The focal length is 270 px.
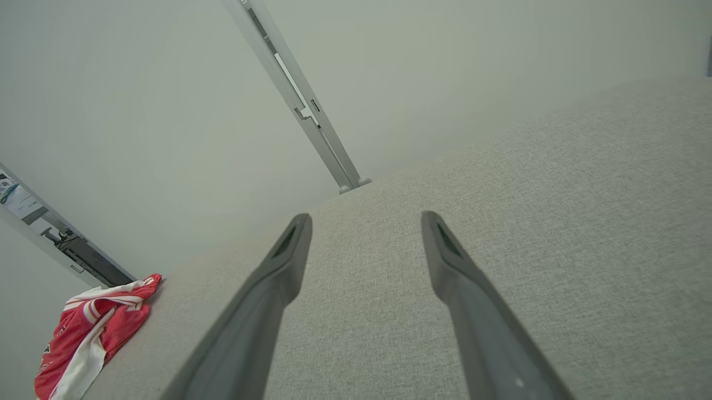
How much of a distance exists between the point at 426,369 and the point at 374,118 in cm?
63.1

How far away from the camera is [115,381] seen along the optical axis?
1.173 ft

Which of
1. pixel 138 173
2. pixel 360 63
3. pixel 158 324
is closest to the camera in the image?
pixel 158 324

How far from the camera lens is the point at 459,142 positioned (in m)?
0.744

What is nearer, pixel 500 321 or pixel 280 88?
pixel 500 321

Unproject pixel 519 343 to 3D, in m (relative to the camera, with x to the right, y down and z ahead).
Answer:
(0.037, 0.032, 0.060)

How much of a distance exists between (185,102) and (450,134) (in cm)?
72.0

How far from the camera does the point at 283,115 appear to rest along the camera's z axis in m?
0.738

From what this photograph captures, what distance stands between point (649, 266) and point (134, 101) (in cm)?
102.9

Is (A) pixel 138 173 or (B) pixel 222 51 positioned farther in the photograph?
(A) pixel 138 173

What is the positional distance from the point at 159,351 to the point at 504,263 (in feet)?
1.430

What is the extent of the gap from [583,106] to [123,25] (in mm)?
967

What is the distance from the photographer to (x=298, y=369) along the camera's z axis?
0.236 m

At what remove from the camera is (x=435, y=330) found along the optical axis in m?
0.207

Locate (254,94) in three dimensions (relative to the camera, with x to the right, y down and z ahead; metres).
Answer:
(-0.264, -0.273, 0.714)

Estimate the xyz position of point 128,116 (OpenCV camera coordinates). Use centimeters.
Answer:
(-64.3, -23.4, 75.8)

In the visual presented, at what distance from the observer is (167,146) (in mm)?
800

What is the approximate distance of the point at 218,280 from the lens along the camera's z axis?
43.6cm

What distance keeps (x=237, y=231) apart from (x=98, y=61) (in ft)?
1.980

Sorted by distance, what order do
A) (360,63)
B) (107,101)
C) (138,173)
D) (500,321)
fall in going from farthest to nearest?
1. (138,173)
2. (107,101)
3. (360,63)
4. (500,321)

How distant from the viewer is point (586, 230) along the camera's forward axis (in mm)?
213

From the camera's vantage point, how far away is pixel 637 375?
0.136m

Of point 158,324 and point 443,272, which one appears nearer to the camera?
point 443,272
